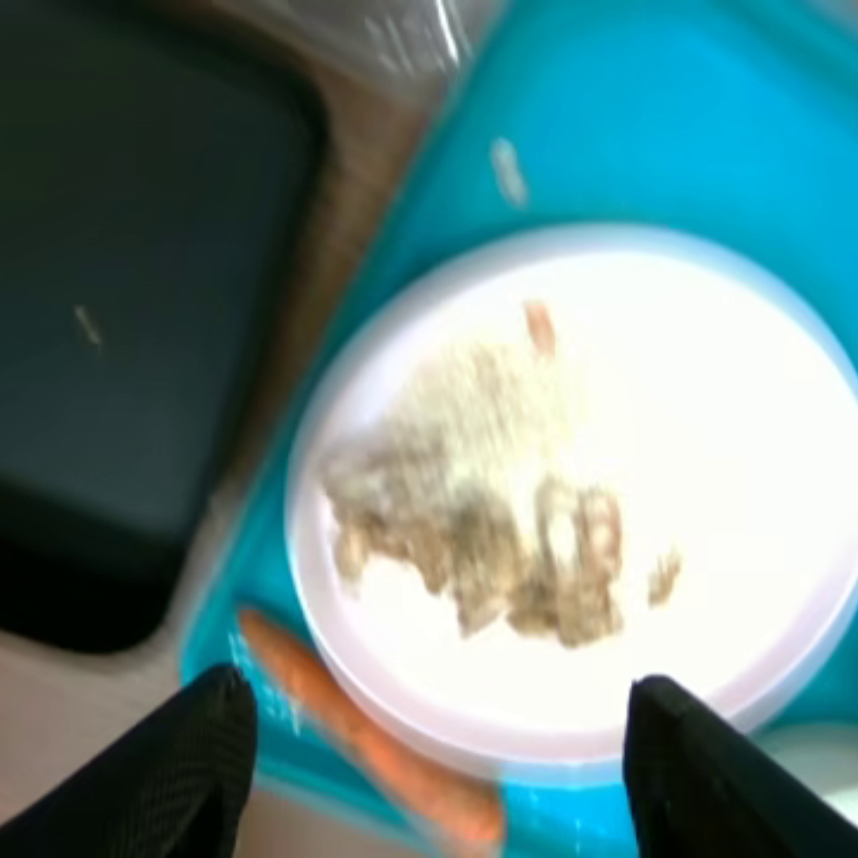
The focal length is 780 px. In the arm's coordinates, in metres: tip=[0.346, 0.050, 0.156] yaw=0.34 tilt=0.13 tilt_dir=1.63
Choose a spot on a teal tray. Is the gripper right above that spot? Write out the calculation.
Teal tray: at (730, 120)
Going straight down, the gripper lands at: (422, 380)
Gap right in the image: about 0.090 m
Gap up in the image: about 0.076 m
Image right, in the arm's axes = (cos(yaw), sin(yaw)) = (cos(0.34), sin(0.34)) = (0.943, 0.333)
Image up, in the arm's axes = (-sin(yaw), cos(yaw)) = (-0.333, 0.943)
Move = gap right * image right + gap up * image up = 0.090 * (0.943, 0.333) + 0.076 * (-0.333, 0.943) = (0.060, 0.102) m
New position = tip + move = (0.346, 0.050) + (0.060, 0.102) = (0.406, 0.152) m
Length of the move = sqrt(0.060^2 + 0.102^2) = 0.118 m
Lined up (within 0.02 m)? 0.118 >= 0.02, so no
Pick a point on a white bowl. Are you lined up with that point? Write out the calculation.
White bowl: at (501, 701)
Going straight down, the gripper lands at: (422, 380)
Gap right in the image: about 0.029 m
Gap up in the image: about -0.124 m
Image right, in the arm's axes = (cos(yaw), sin(yaw)) = (cos(0.34), sin(0.34)) = (0.943, 0.333)
Image up, in the arm's axes = (-sin(yaw), cos(yaw)) = (-0.333, 0.943)
Move = gap right * image right + gap up * image up = 0.029 * (0.943, 0.333) + (-0.124) * (-0.333, 0.943) = (0.069, -0.107) m
New position = tip + move = (0.346, 0.050) + (0.069, -0.107) = (0.415, -0.057) m
Length of the move = sqrt(0.069^2 + (-0.107)^2) = 0.127 m
Lined up (within 0.02 m)? 0.127 >= 0.02, so no
